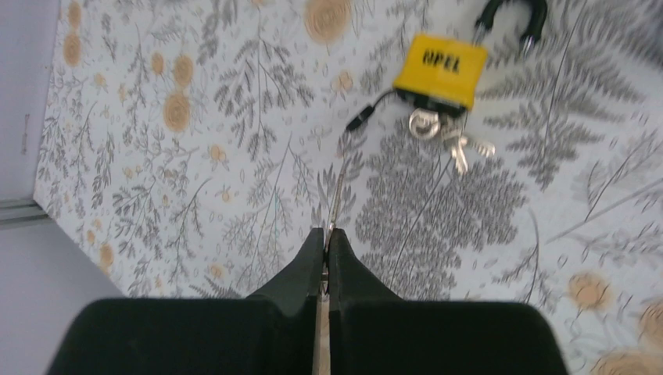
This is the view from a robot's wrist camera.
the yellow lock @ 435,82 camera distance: 19.1 centimetres
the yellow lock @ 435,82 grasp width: 4.2 centimetres
